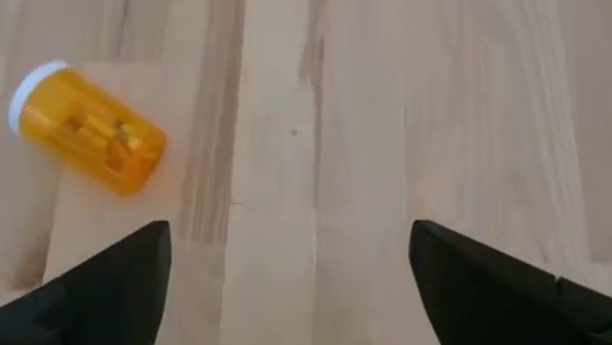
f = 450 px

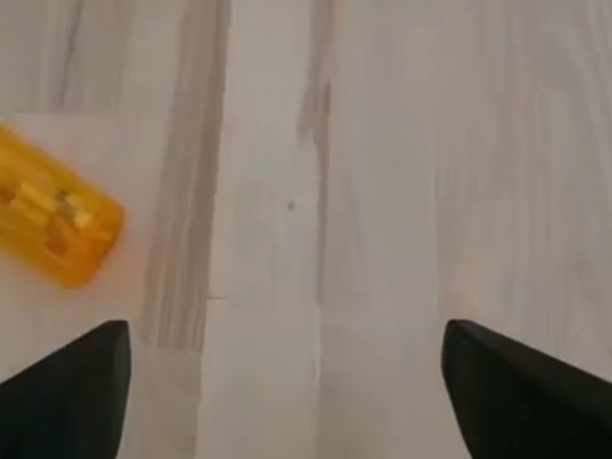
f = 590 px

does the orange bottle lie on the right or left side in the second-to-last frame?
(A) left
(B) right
A
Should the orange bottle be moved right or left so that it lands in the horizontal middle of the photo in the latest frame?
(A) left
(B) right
B
